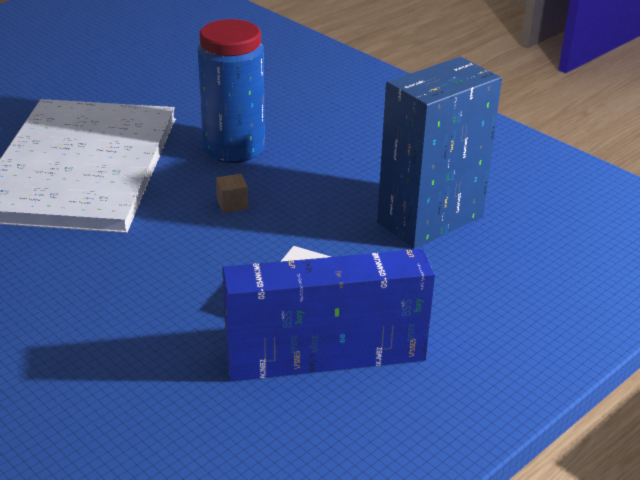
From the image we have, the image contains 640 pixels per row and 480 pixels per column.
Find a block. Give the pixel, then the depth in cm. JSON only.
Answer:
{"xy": [232, 193], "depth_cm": 103.3}

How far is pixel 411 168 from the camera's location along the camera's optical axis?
0.955m

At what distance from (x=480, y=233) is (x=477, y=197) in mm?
37

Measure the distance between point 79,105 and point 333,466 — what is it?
2.023ft

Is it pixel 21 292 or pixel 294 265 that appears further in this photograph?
pixel 21 292

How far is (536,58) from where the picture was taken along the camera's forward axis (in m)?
3.553

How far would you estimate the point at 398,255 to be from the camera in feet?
2.723

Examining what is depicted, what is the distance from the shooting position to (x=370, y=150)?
1.154 metres

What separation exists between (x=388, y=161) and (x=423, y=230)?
0.077 metres

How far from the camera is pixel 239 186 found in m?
1.035

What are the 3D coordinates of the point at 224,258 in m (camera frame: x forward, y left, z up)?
(0.979, 0.093, -0.018)

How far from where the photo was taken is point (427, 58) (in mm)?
3536

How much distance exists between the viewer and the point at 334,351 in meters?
0.840

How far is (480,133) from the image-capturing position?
97.4cm

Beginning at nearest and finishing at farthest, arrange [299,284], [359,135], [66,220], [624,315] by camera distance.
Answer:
[299,284] < [624,315] < [66,220] < [359,135]

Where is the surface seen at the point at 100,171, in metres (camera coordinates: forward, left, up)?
(1.074, 0.234, 0.073)

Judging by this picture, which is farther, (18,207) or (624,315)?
(18,207)

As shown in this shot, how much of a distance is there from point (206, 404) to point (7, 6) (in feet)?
2.908
